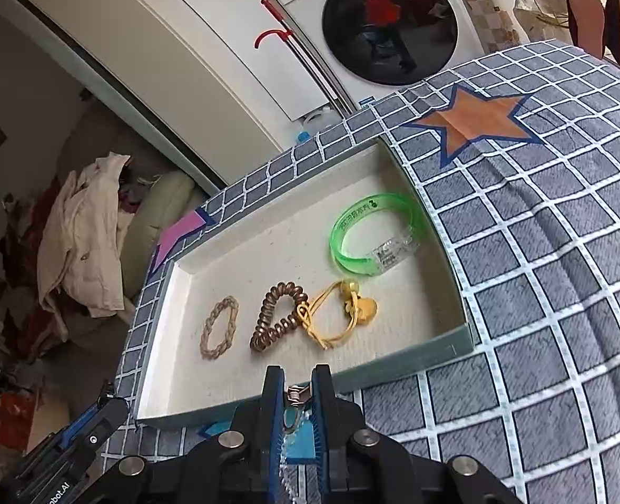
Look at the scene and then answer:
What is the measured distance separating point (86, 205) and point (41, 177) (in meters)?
1.551

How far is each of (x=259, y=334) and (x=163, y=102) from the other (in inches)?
38.65

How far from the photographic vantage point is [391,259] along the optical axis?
22.9 cm

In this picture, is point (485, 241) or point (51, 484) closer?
point (51, 484)

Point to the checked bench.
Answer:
(593, 304)

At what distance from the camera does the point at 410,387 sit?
171mm

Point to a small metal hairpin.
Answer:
(296, 395)

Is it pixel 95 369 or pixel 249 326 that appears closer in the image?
pixel 249 326

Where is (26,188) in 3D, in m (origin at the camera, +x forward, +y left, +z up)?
(1.858, 2.280, 0.624)

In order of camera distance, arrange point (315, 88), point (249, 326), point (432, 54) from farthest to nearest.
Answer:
point (315, 88), point (432, 54), point (249, 326)

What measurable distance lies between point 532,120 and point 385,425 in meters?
0.295

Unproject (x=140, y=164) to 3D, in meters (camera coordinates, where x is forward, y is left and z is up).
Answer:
(1.174, 0.684, 0.379)

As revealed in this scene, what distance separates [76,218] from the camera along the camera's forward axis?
97.5 centimetres

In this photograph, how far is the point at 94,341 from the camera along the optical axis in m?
1.208

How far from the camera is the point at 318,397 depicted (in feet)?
0.301

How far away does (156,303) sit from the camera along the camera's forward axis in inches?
17.01

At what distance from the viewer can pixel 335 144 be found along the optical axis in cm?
39.9

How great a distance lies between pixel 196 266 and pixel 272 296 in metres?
0.178

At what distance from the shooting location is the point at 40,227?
77.56 inches
